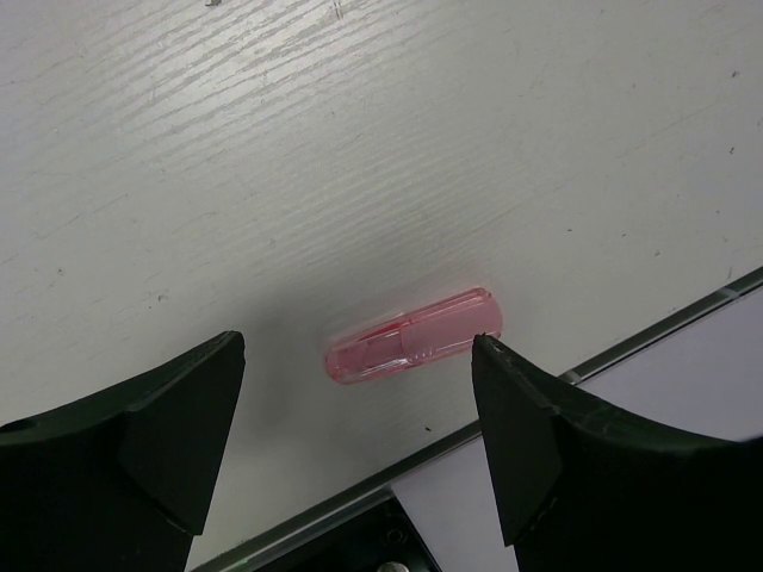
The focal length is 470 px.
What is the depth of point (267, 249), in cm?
20.7
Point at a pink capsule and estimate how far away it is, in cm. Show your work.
Location: (435, 333)
Opposite edges: (328, 372), (498, 309)
Size in the image = √((498 − 328)² + (372 − 309)²) = 181 px
Real size ≈ 8.5 cm
Distance from the camera = focal length × real size / size in the image = 470 × 8.5 / 181 = 22.1 cm
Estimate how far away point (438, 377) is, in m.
0.236
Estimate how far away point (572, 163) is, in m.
0.218
